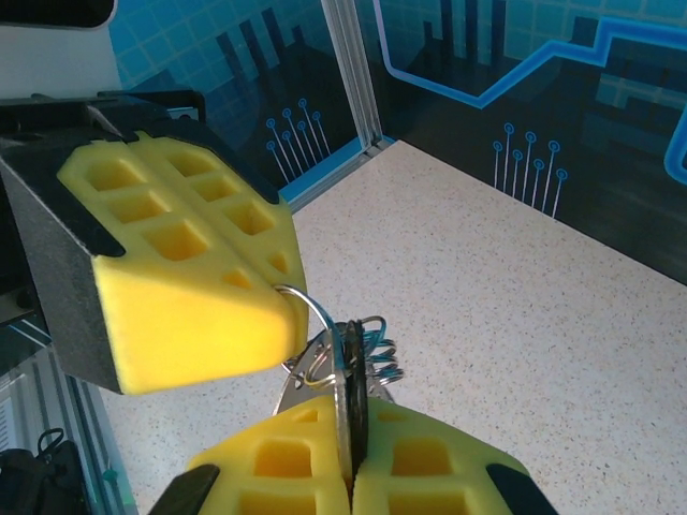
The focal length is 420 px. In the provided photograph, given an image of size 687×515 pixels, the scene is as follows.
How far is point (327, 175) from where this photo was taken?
862mm

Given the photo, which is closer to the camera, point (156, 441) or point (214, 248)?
point (214, 248)

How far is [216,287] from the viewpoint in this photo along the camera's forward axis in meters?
0.080

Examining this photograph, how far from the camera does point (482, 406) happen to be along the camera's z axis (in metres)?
0.498

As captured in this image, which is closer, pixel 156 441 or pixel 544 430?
pixel 544 430

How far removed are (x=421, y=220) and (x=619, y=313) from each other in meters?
0.315

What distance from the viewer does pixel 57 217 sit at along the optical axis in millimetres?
76

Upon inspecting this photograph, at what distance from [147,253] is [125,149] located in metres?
0.034

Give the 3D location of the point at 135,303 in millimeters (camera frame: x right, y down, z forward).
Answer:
(-39, 8, 77)

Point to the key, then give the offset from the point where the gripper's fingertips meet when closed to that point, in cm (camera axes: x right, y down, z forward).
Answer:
(351, 387), offset (0.0, -1.5, -2.7)

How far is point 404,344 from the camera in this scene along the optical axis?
22.54 inches

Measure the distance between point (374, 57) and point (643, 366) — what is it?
2.091ft

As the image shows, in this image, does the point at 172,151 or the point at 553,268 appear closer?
the point at 172,151

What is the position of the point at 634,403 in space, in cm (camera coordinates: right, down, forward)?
(32.0, 15.7, 45.9)

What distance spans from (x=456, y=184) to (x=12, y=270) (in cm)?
70.4

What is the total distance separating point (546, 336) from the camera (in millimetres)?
530

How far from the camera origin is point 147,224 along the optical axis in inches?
3.30

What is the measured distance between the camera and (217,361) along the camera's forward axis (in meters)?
0.086
